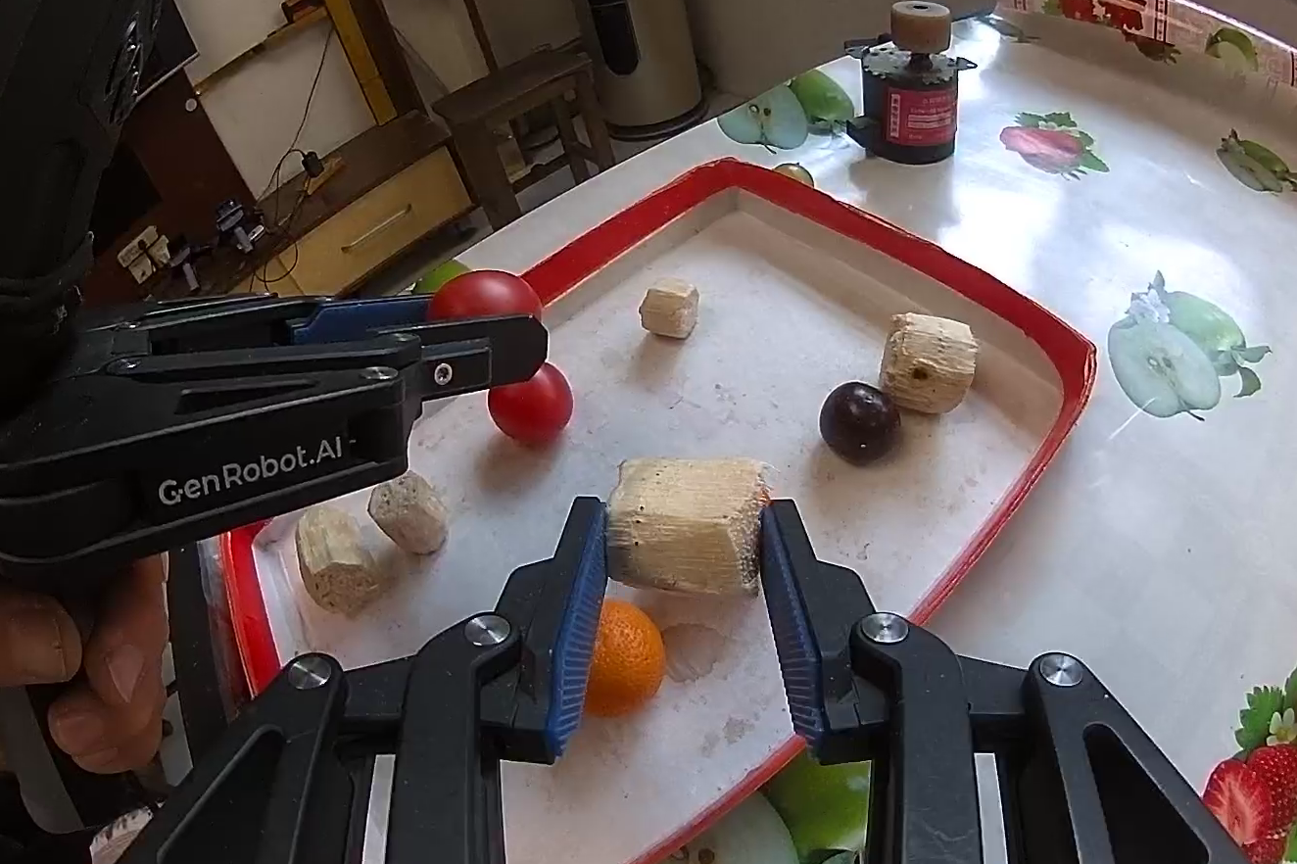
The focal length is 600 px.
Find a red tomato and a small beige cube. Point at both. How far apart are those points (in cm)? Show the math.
Red tomato: pixel (530, 412), depth ≈ 21.6 cm
Small beige cube: pixel (666, 311), depth ≈ 24.1 cm
Gap in the image plane ≈ 6.3 cm
Depth gap = 24.1 − 21.6 = 2.5 cm
Total distance = √(gap in the image plane² + depth gap²) = √(6.3² + 2.5²) = 6.8 cm
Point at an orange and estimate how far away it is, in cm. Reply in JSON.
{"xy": [628, 647], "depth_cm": 14.8}
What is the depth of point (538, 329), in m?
0.162
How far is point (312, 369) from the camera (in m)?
0.097
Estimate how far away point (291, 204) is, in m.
1.509
